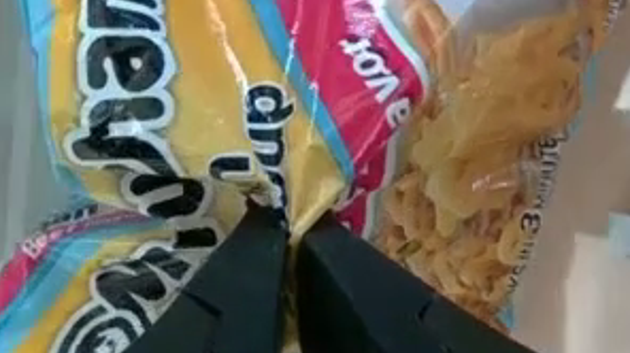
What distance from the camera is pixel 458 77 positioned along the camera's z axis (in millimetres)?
103

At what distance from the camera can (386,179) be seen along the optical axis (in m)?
0.103

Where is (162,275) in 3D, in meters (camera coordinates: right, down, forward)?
(-0.023, 0.015, 0.102)

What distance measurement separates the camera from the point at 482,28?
0.334 ft

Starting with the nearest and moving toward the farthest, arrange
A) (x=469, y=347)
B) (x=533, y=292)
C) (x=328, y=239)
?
(x=469, y=347), (x=328, y=239), (x=533, y=292)

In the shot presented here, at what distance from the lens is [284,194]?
0.099 m

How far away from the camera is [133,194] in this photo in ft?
0.342

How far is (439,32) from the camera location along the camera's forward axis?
100 mm

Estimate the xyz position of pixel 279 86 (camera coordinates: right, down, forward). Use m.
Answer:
(-0.005, -0.013, 0.100)

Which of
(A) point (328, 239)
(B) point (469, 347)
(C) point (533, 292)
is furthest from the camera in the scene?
(C) point (533, 292)

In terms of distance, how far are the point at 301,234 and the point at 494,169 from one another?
1.42 inches

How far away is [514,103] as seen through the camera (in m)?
0.109

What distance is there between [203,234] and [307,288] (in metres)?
0.021

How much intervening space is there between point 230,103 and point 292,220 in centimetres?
1.9

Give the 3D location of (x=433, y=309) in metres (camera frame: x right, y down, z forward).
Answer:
(0.012, 0.014, 0.074)

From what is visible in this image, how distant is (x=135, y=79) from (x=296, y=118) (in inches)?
1.00

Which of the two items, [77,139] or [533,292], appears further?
[533,292]

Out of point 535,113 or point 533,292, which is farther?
point 533,292

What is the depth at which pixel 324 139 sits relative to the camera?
0.098 m

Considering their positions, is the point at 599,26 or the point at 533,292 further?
the point at 533,292

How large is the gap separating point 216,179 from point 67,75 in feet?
0.095

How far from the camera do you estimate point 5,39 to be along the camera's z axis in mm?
1359
